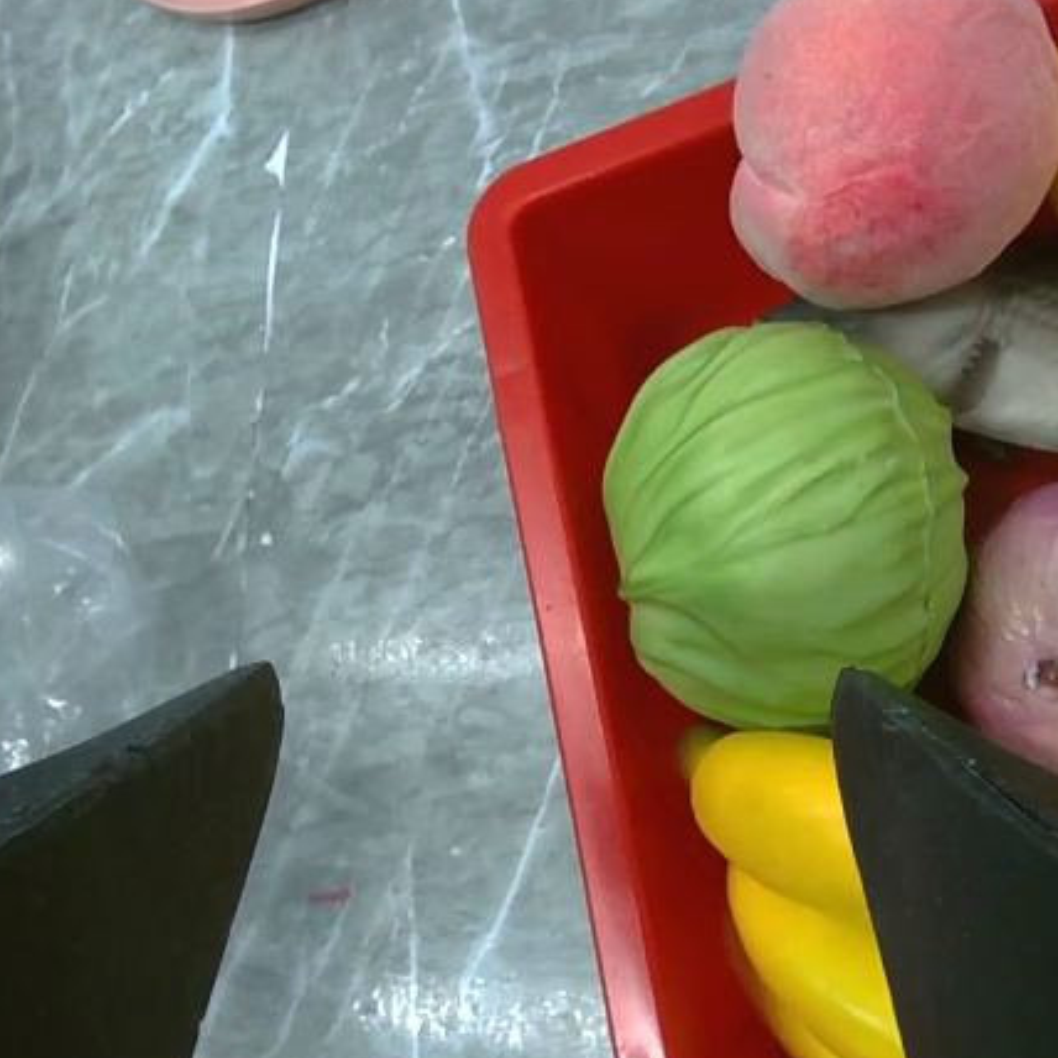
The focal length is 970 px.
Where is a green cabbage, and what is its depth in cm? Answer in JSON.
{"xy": [782, 475], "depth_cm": 19.6}
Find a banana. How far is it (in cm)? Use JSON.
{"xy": [767, 792], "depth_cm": 20.7}
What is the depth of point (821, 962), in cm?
20.7
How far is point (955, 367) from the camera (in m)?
0.243
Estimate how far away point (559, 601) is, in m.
0.232
